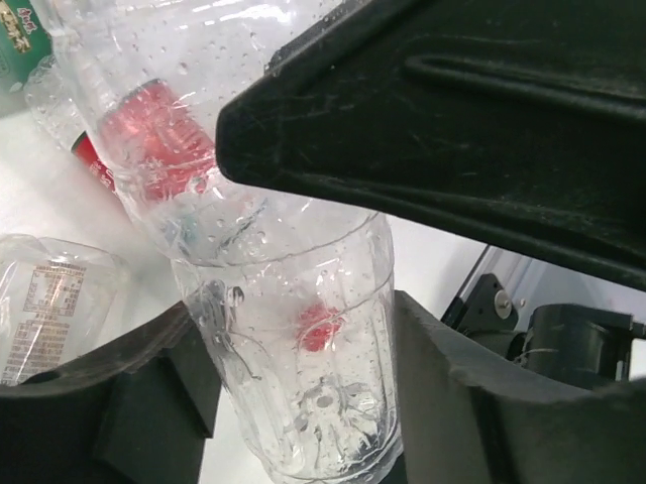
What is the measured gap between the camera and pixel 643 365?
288 mm

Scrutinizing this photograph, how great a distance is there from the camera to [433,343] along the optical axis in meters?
0.09

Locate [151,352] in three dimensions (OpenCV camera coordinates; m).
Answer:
(-0.034, 0.022, 0.088)

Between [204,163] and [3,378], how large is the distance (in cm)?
14.0

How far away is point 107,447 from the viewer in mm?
65

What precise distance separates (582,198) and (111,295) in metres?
0.20

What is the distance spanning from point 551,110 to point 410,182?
2.3cm

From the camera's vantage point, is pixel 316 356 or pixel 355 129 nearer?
pixel 355 129

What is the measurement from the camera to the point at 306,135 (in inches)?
2.86

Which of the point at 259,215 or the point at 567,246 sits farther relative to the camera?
the point at 259,215

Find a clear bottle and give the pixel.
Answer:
(294, 333)

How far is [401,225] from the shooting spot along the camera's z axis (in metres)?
0.40

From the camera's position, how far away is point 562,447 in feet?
0.15

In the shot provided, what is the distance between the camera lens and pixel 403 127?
7.0cm

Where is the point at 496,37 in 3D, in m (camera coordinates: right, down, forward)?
(0.025, -0.029, 0.063)

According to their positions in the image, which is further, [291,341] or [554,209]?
[291,341]

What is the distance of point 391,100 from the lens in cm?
6.8

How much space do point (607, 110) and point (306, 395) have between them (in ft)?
0.34
